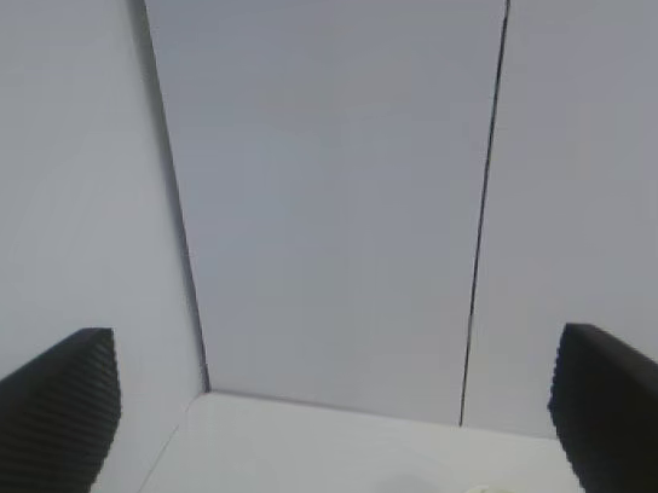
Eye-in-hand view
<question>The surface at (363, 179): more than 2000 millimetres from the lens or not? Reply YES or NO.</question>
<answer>NO</answer>
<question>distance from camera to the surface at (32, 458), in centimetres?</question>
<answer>9.3 centimetres</answer>
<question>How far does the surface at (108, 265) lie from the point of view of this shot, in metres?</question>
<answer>0.707 metres</answer>
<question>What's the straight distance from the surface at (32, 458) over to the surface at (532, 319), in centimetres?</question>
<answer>75.1 centimetres</answer>
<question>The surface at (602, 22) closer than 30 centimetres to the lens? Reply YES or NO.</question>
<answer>NO</answer>
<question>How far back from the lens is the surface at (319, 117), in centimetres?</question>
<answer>71.3 centimetres</answer>
